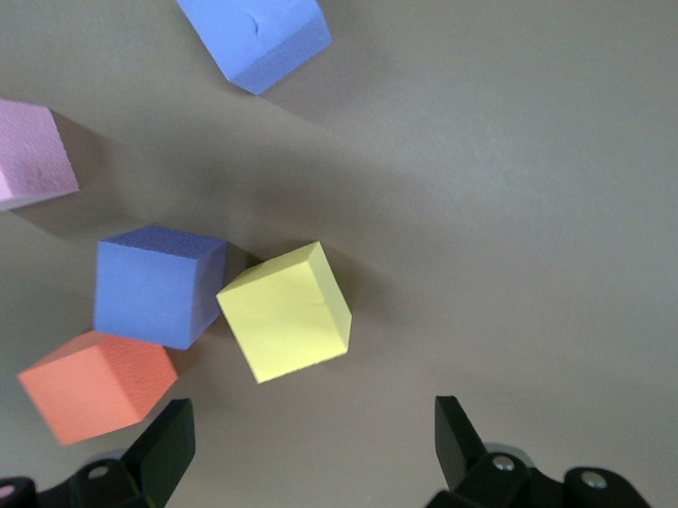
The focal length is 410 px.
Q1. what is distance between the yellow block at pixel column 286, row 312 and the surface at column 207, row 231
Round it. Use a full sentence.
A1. Going straight from the yellow block at pixel column 286, row 312 to the surface at column 207, row 231 covers 10 cm.

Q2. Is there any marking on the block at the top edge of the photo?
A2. Yes, it has a small curved dent or mark on its face.

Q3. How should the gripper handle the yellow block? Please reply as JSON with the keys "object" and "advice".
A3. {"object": "yellow block", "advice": "Turn the gripper to line up with two opposite sides, close gently, and avoid bumping the neighbouring block."}

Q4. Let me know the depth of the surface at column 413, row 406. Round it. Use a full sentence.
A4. The distance from the camera to the surface at column 413, row 406 comes out to 32 cm.

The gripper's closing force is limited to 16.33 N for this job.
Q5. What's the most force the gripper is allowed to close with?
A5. The closing force is limited to 16.33 N.

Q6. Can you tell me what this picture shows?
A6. Several colourful blocks rest on a plain grey surface, with the black fingers of a gripper reaching in from the bottom edge.

